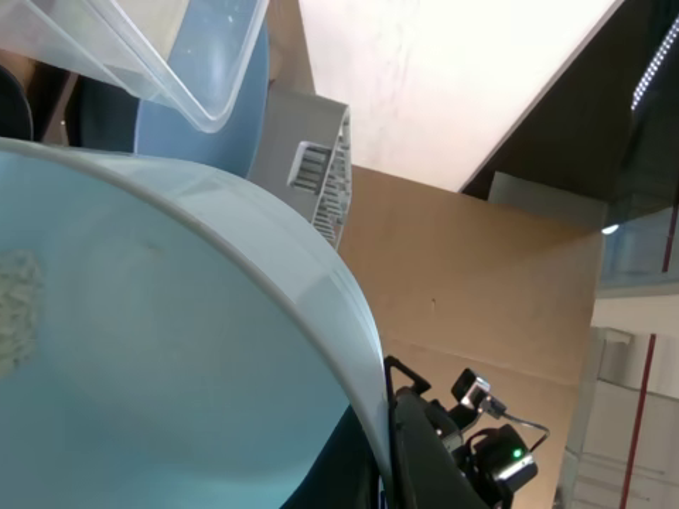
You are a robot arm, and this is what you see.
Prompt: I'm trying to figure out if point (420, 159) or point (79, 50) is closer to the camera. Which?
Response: point (79, 50)

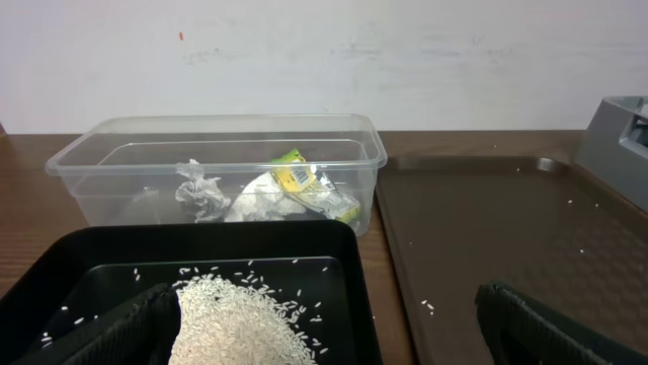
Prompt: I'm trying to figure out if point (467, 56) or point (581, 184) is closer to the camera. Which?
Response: point (581, 184)

